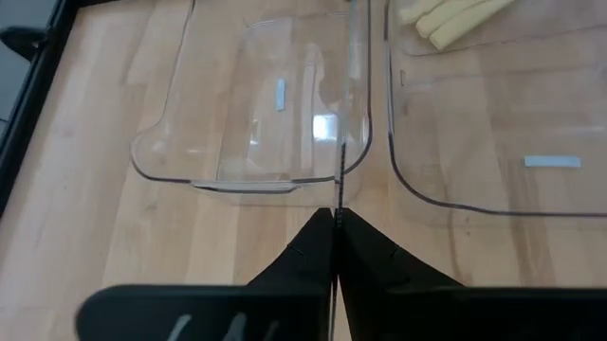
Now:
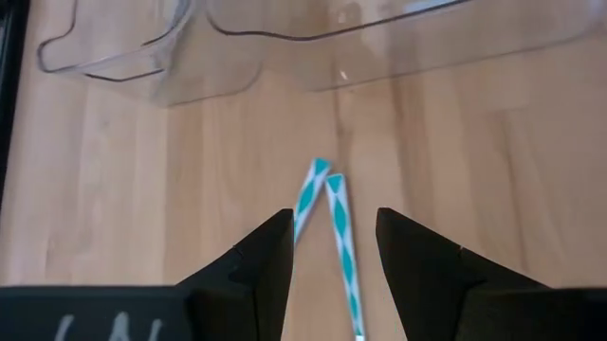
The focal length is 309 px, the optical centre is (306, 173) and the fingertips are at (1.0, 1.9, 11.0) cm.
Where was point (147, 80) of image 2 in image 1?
[256, 194]
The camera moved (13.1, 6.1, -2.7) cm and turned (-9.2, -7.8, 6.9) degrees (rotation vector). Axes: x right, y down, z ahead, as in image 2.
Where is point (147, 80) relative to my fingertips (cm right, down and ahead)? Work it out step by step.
Same point in image 1: (256, 194)
Lens distortion: small
With the camera's turn undone = (256, 194) rotated by (9.2, 7.8, -6.9) degrees = (298, 148)
Disparity in x = 298 - 147 = 151 px
Pixels from centre = 298 - 306 = -8 px
Depth = (focal length * move right - pixels from centre * move ahead) / disparity = (309 * 13.1 - (-8) * (-2.7)) / 151 = (4047.9 - 21.6) / 151 = 4026.3 / 151 = 26.7 cm
Right of the camera: about -13.9 cm
Down from the camera: about -8.2 cm
From the fingertips = (right, down, depth) - fingertips = (-13.9, -8.2, 26.7) - (1.0, 1.9, 11.0) = (-14.9, -10.1, 15.7) cm
Is that point where the fingertips would close? no
